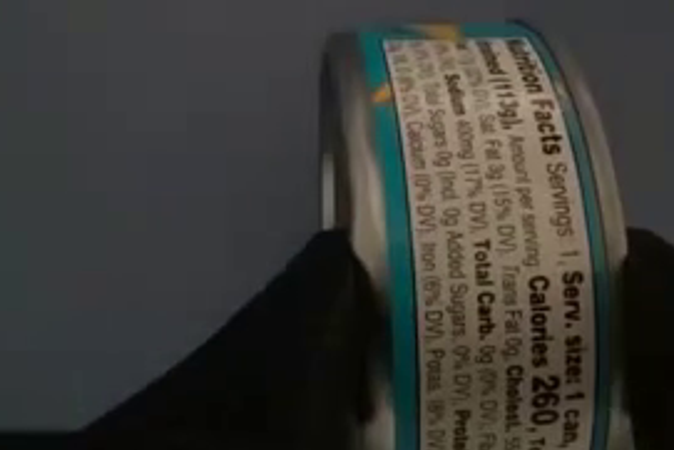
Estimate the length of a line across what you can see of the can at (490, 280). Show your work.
Real size ≈ 2.8 cm
Endpoints: (375, 291), (621, 269)
Apparent size = √((621 - 375)² + (291 - 269)²) = 247 px
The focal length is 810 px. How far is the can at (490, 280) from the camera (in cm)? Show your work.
Depth = focal length × real size / apparent size = 810 × 2.8 / 247 = 9.2 cm
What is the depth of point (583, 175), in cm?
9.9
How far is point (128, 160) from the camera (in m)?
0.195
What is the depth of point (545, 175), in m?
0.098
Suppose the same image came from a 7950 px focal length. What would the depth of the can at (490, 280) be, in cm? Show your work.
Depth = focal length × real size / apparent size = 7950 × 2.8 / 247 = 90.1 cm
